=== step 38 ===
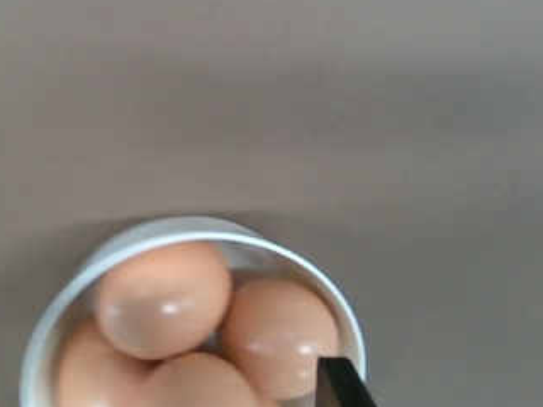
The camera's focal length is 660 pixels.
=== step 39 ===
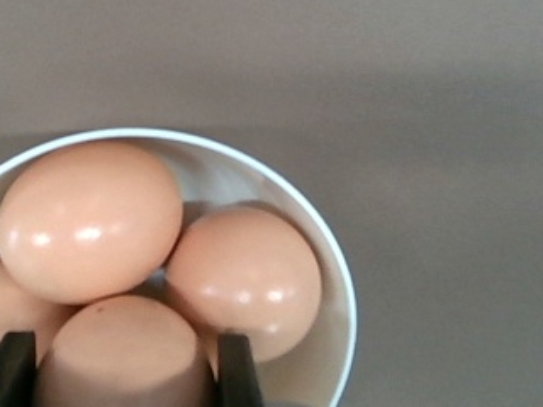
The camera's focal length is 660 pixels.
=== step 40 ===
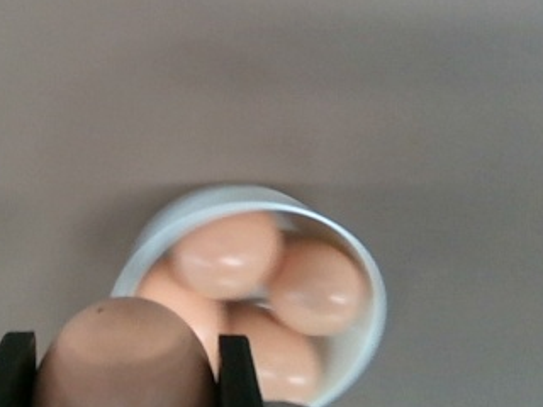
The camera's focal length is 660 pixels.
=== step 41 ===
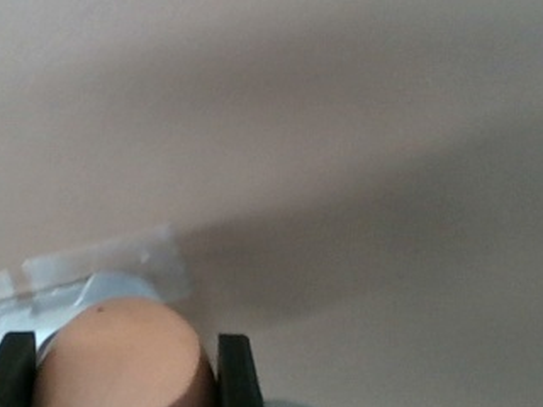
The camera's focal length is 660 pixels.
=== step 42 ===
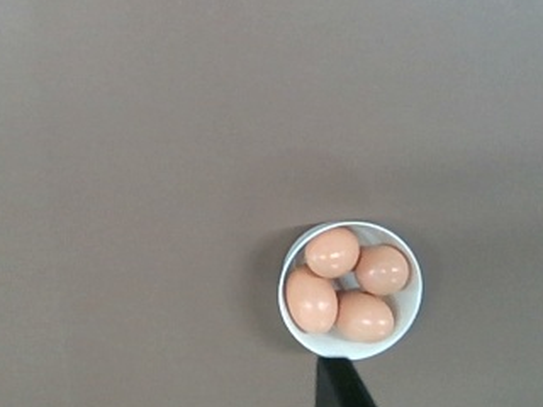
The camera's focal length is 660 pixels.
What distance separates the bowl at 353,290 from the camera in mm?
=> 570 mm
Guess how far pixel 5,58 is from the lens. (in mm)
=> 510 mm
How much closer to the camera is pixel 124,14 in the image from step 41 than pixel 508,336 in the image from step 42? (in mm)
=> 426 mm
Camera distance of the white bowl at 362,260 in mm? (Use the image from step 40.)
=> 303 mm
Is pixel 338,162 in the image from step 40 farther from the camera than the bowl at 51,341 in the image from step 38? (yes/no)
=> yes
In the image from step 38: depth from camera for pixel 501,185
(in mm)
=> 283 mm
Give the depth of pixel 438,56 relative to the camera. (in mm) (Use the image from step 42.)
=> 570 mm
